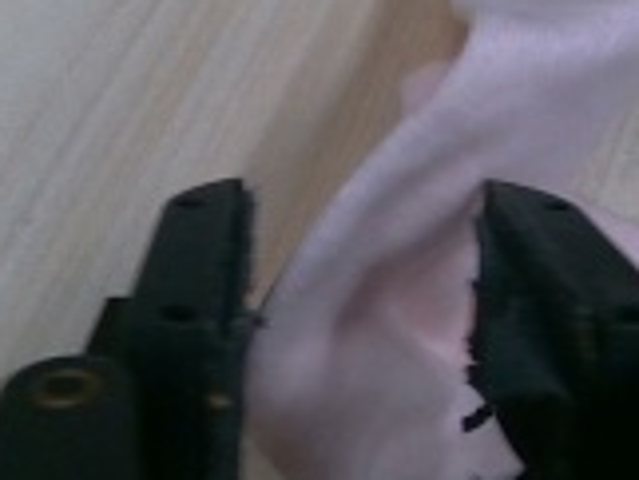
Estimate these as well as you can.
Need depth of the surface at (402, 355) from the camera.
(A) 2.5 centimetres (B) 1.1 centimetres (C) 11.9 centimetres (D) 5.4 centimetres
(C)
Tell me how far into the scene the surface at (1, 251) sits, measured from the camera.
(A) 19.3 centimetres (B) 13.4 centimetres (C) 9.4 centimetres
(B)
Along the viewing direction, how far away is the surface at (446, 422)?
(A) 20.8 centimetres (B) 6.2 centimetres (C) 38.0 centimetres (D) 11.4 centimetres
(D)
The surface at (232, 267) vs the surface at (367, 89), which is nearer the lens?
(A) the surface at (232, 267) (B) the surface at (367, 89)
(A)
